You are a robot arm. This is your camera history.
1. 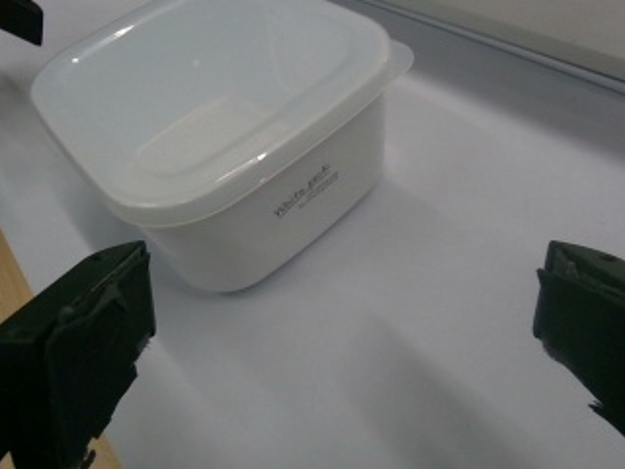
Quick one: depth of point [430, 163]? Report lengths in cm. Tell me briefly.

Around 19.8 centimeters.

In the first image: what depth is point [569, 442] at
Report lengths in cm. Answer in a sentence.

Point [569, 442] sits about 12.7 centimeters away.

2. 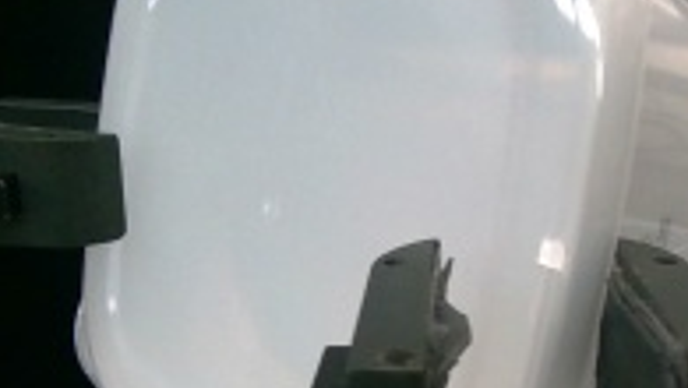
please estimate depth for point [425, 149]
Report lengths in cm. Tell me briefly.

Somewhere near 12.1 centimeters.

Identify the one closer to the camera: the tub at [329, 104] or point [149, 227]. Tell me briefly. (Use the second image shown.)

the tub at [329, 104]

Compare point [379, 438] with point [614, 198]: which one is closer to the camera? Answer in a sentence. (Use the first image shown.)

Point [379, 438] is closer to the camera.

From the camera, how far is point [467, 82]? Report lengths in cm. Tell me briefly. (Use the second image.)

About 11.3 centimeters from the camera.

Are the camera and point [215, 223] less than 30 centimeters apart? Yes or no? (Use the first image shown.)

Yes

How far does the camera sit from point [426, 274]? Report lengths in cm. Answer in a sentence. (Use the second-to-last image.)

Point [426, 274] sits about 16.6 centimeters away.

